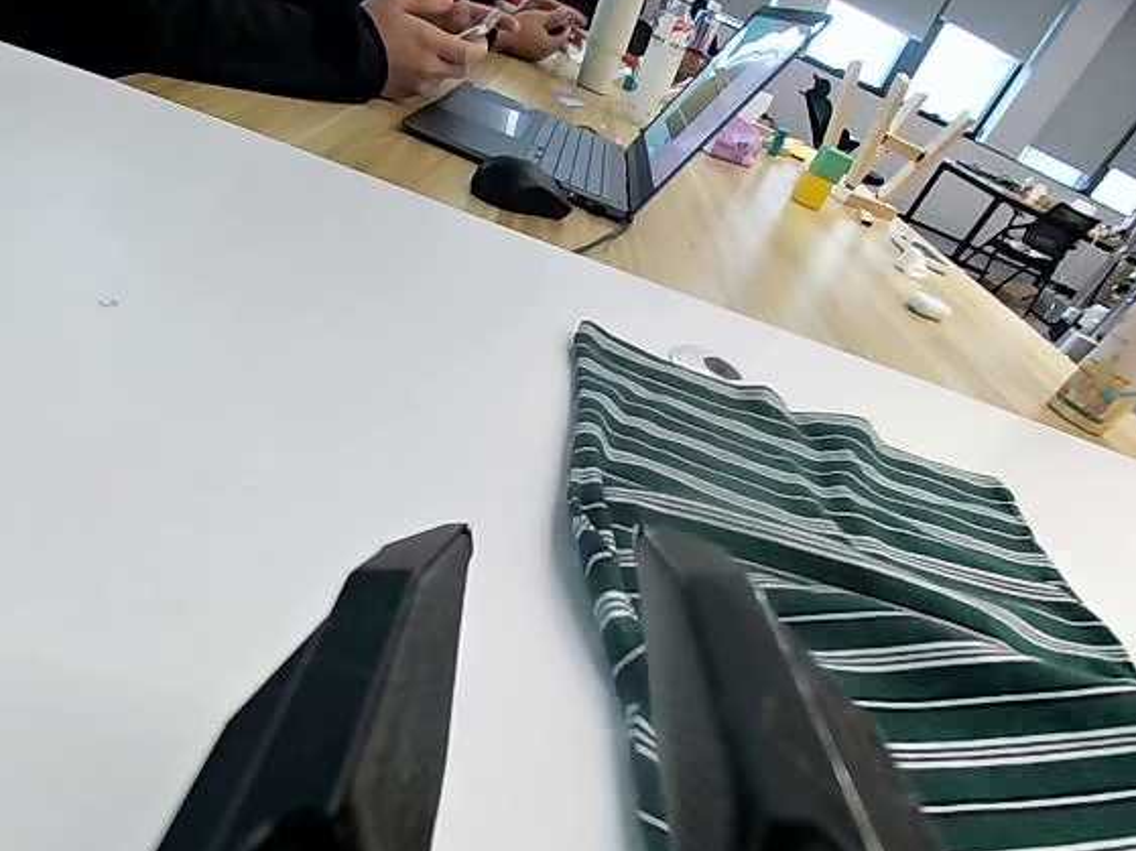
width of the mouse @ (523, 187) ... 1.7 inches
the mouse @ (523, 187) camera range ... 20.1 inches
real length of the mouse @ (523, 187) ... 3.2 inches
